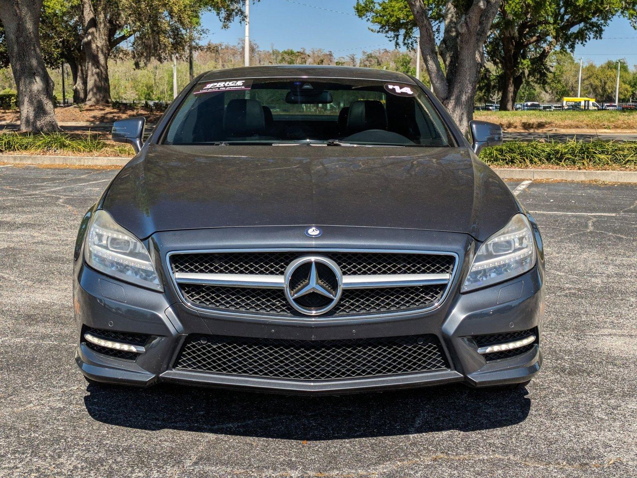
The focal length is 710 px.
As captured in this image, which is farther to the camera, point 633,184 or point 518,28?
point 518,28

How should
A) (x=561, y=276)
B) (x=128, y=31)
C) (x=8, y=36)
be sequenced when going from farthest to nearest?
(x=128, y=31) → (x=8, y=36) → (x=561, y=276)

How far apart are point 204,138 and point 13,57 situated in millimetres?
14769

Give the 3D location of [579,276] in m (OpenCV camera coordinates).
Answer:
(2.09, 0.30, 5.68)

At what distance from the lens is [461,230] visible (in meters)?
2.87

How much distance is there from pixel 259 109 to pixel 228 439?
2276 millimetres

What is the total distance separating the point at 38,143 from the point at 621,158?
11529mm

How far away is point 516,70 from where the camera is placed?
4269 cm

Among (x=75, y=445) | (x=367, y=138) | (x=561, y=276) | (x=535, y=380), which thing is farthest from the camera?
(x=561, y=276)

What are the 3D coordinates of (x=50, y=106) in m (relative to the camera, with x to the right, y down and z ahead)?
(-6.63, -3.28, 17.58)

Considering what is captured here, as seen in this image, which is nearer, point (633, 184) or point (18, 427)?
point (18, 427)

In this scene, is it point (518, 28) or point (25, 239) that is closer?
point (25, 239)

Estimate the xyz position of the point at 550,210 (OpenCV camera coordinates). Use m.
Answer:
(2.91, -0.36, 8.89)

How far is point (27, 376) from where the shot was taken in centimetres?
357

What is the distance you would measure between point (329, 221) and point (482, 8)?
39.1ft

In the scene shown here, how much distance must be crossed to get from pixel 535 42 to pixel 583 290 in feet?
127

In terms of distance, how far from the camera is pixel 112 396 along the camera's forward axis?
3324 millimetres

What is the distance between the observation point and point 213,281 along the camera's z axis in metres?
2.73

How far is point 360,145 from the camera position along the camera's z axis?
419cm

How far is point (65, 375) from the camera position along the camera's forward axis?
3.60 m

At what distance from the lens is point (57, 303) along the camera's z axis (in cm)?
483

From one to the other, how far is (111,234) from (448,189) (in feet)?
4.90

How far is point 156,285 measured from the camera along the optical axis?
2.76 meters
